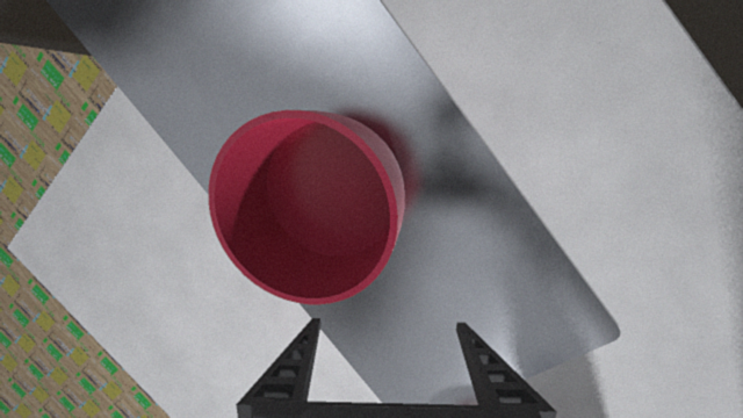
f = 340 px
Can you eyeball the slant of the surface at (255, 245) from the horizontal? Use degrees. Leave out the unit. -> 88
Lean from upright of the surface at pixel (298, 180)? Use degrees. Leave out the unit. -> 90
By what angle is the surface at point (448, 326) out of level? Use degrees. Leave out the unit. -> 0
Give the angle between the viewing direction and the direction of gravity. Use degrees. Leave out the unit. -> 20
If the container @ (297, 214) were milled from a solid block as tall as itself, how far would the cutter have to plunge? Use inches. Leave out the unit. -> 2.3
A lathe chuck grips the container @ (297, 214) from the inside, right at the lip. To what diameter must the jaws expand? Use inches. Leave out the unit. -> 4.4
